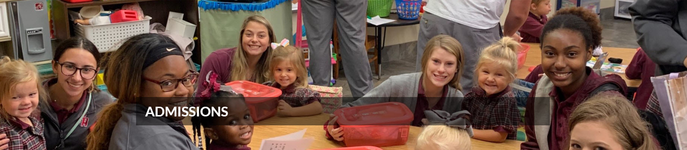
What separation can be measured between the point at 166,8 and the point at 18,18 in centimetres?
126

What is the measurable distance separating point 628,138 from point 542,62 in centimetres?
65

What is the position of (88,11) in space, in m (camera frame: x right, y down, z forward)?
(-1.76, -0.44, 4.57)

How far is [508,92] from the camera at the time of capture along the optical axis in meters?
2.82

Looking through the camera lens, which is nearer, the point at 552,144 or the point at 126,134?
the point at 126,134

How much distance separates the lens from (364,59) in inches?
175

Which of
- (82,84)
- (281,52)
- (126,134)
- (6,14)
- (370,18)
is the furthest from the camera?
(370,18)

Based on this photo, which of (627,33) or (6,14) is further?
(627,33)

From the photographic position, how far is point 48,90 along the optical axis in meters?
2.68

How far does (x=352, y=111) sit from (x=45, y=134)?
120 cm

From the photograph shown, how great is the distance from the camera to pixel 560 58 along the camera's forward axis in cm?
228

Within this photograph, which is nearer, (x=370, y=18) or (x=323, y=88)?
(x=323, y=88)

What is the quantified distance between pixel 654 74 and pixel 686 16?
384 millimetres

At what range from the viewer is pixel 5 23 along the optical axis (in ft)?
13.5

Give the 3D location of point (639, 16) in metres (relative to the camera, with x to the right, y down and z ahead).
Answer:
(1.04, -0.20, 2.33)

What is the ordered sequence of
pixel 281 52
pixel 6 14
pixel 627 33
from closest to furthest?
1. pixel 281 52
2. pixel 6 14
3. pixel 627 33

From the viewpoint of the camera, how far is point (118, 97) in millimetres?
1762

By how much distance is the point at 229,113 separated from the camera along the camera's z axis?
2.02 m

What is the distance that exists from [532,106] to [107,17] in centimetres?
314

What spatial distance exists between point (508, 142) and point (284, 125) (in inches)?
34.1

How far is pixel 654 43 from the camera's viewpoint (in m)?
2.27

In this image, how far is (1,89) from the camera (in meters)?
2.43

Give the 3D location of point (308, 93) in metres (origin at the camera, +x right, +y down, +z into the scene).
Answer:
(-0.16, 0.08, 3.05)
